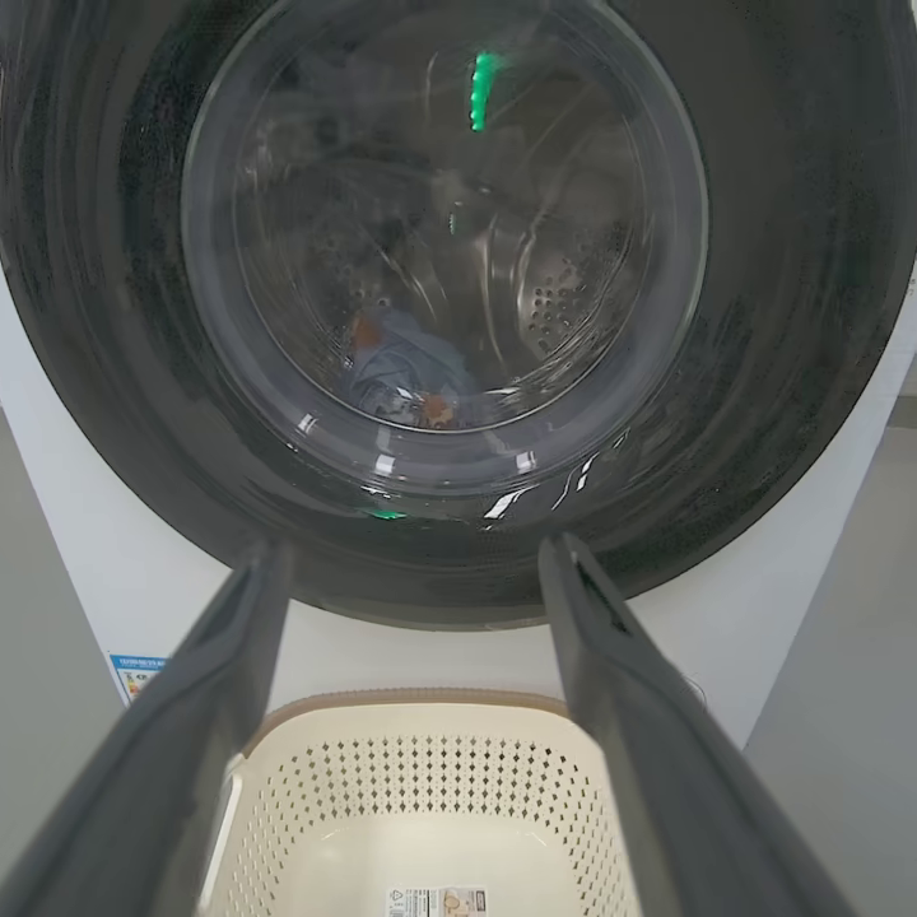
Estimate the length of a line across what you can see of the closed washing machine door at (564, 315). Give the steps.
Physical span: about 45.7 cm
Edges: (18, 315), (897, 315)
Span in the image = 897 - 18 = 879 px
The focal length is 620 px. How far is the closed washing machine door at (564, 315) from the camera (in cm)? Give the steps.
Distance from the camera = focal length * physical span / span in the image = 620 * 45.7 / 879 = 32.2 cm
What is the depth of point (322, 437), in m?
0.42
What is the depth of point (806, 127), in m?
0.27
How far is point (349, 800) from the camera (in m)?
0.52
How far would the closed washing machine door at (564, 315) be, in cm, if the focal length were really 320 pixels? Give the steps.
Distance from the camera = focal length * physical span / span in the image = 320 * 45.7 / 879 = 16.6 cm
